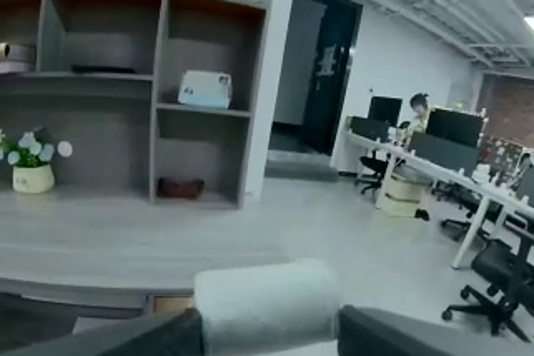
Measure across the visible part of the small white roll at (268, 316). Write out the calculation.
Actual size ≈ 2.7 cm
Opposite edges: (262, 265), (273, 351)
Size in the image = √((273 − 262)² + (351 − 265)²) = 87 px
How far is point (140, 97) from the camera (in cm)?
64.6
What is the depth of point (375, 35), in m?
3.261
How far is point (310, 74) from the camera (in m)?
4.153
